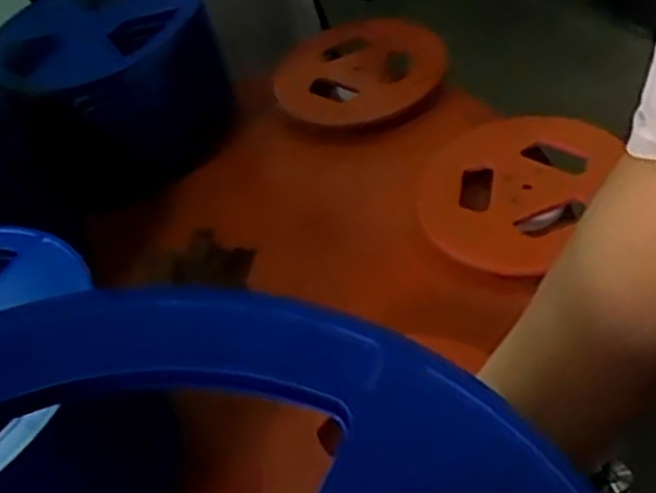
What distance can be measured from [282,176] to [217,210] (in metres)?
0.101

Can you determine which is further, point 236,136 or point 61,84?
point 236,136

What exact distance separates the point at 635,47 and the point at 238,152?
1456 millimetres

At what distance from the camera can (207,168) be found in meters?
1.163

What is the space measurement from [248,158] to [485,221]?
347mm

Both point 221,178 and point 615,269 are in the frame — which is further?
point 221,178

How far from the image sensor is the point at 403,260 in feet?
3.393

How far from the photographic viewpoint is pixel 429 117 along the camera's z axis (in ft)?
3.757

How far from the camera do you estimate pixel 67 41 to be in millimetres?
1075

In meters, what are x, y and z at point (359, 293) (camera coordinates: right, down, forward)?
(0.038, 0.058, 1.021)

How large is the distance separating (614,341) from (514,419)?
74 millimetres

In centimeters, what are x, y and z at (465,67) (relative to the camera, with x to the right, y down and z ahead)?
(35.5, -46.2, 211.5)

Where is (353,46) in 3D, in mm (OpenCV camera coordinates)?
(38, -304, 1247)

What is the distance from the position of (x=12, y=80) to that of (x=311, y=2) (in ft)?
1.670

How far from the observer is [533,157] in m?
1.031

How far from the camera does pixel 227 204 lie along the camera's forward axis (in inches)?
43.43

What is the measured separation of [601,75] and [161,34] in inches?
56.92

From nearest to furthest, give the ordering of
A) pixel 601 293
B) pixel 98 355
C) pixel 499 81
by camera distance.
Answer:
pixel 98 355
pixel 601 293
pixel 499 81

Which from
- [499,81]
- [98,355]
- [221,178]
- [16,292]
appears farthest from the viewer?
[499,81]

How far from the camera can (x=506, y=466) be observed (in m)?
0.274

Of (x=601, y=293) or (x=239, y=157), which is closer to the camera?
(x=601, y=293)

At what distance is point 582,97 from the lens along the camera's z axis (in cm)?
220.1

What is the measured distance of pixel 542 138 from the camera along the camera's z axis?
1046mm
